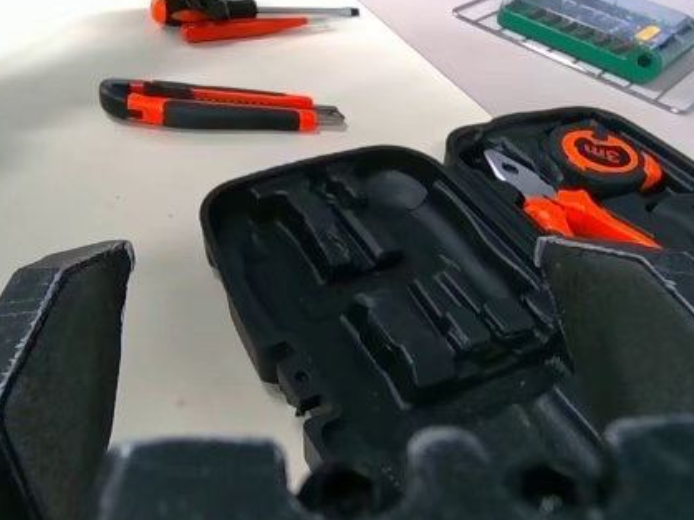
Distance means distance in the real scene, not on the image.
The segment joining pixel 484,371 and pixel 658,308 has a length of 20 cm.
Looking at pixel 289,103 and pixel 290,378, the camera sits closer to pixel 290,378.
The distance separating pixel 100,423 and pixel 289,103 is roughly 35 cm.
